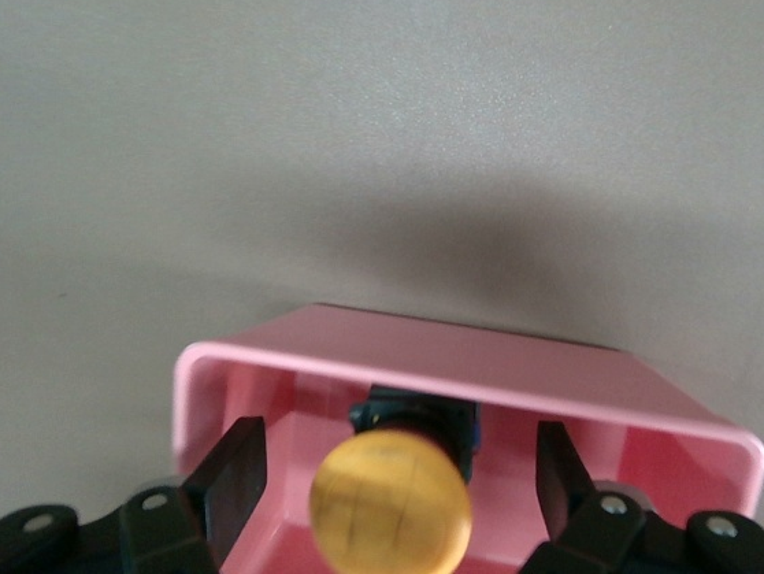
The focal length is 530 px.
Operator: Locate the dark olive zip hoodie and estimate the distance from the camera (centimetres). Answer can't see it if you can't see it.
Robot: can't see it
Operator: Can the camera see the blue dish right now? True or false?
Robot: False.
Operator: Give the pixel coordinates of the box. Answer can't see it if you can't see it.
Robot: x=464, y=370
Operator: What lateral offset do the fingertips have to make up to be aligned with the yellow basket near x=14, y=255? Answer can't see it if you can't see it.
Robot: can't see it
